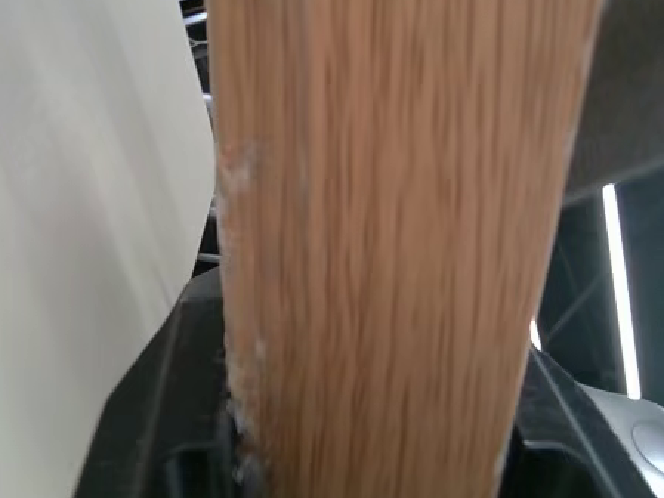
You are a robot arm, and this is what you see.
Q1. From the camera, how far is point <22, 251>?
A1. Roughly 17.7 centimetres

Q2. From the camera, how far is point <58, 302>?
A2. Roughly 19.1 centimetres

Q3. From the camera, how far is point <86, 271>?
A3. Roughly 21.2 centimetres

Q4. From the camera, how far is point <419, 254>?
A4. Roughly 5.4 centimetres

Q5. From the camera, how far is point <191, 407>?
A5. Roughly 6.0 centimetres

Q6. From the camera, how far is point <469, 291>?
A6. Roughly 5.5 centimetres

